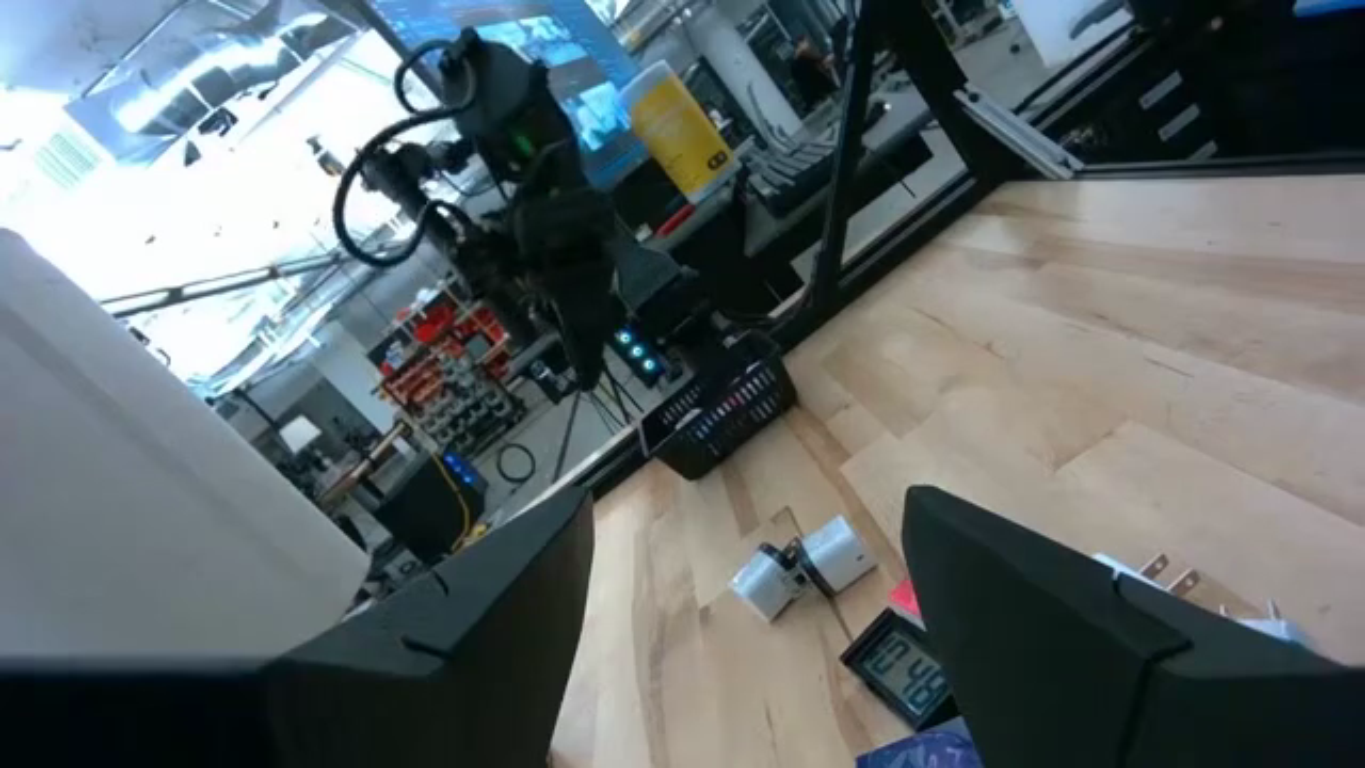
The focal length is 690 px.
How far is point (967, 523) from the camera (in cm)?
8.9
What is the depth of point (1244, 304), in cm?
34.5
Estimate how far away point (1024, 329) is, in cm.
46.6
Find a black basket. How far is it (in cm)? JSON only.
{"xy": [736, 395], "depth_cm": 61.8}
